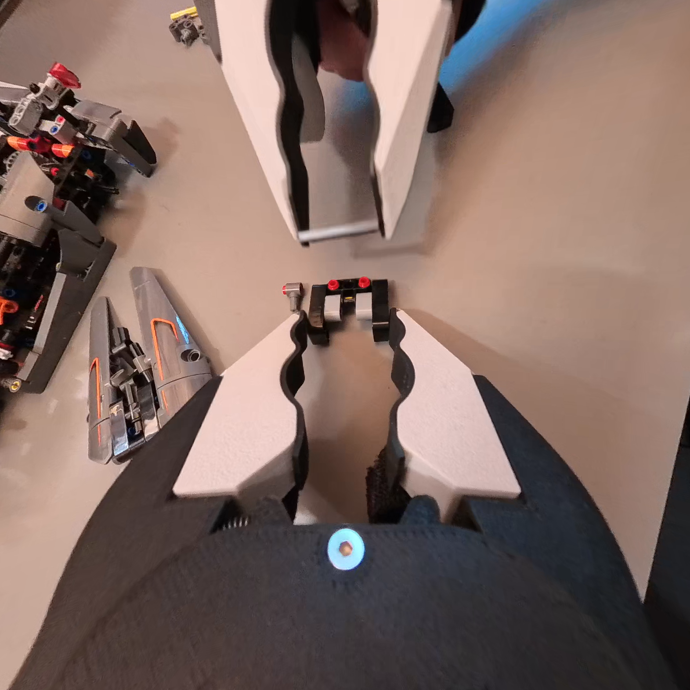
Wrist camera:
The distance from the camera to pixel 387,510 is 13 centimetres.
The distance between the lens and pixel 548,50 is 17 centimetres.
Seen from the camera, pixel 588,233 lies at a depth of 15 centimetres.
The picture puts pixel 560,210 at a depth of 15 centimetres.
Of pixel 312,235 and pixel 84,254, the one farther from the camera is pixel 84,254.
Pixel 58,21 has a depth from the camera of 27 centimetres.
The distance of pixel 84,254 from pixel 548,50 is about 30 centimetres.
In the real scene, pixel 312,235 and pixel 58,21 are separated by 38 centimetres, point to point.
